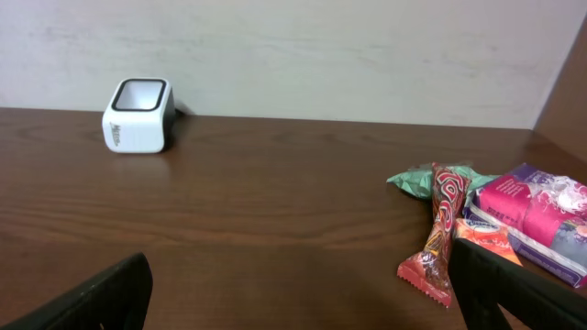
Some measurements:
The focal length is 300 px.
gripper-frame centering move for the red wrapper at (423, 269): 0.124m to the right; 0.136m down
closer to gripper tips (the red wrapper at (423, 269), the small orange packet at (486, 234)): the red wrapper
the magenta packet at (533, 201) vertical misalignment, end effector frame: 0.100m down
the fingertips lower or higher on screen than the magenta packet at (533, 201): lower
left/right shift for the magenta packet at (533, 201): 0.264m to the right
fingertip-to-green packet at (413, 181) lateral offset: 0.161m to the right
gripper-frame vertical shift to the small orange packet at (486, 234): 0.126m down
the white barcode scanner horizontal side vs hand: left
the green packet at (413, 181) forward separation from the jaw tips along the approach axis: 0.279m
